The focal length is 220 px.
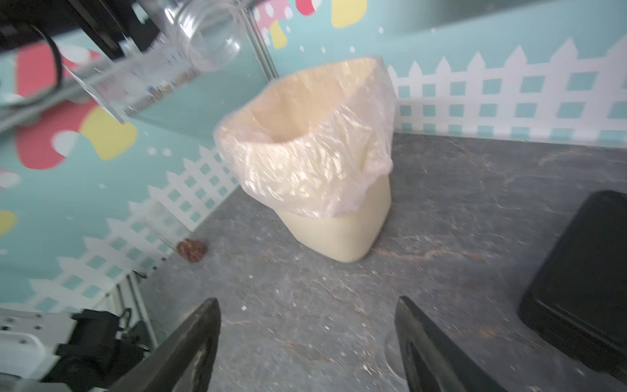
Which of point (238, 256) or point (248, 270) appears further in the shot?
point (238, 256)

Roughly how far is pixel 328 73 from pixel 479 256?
14.19 inches

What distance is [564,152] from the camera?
0.393 m

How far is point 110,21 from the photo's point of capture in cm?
19.3

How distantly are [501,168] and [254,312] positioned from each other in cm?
53.3

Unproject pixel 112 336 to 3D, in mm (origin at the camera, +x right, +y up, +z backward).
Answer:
(-322, -225, -360)

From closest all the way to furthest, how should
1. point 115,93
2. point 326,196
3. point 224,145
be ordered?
point 326,196 → point 224,145 → point 115,93

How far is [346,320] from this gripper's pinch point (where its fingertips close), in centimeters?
28.9

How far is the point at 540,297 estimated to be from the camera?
0.230 m

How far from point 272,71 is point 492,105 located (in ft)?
2.211

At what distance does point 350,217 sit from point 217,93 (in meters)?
0.631

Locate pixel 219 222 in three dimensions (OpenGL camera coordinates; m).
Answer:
(-0.262, -0.089, -0.646)

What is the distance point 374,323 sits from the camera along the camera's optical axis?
0.324 metres

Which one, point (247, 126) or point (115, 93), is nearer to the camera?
point (247, 126)

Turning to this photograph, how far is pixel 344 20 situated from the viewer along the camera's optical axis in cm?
55.3

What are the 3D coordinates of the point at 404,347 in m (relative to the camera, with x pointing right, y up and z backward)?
(0.038, -0.058, -0.087)

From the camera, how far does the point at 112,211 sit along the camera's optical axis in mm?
584

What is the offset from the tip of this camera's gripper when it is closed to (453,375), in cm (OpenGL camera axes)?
(3.8, 0.5, 3.7)

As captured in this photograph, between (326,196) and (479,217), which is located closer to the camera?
(326,196)

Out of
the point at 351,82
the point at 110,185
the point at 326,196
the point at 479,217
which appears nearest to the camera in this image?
the point at 326,196

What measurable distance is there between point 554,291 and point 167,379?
340 mm

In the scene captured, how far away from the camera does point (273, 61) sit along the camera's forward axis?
79.4cm

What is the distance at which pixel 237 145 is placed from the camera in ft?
0.899

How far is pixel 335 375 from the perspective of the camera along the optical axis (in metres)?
0.300

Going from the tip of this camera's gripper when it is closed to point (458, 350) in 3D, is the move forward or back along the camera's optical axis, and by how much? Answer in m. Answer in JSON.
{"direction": "back", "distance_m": 0.032}

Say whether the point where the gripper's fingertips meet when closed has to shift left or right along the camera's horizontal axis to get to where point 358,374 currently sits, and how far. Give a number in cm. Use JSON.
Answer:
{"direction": "right", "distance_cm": 6.6}

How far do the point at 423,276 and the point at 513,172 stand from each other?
25.9 centimetres
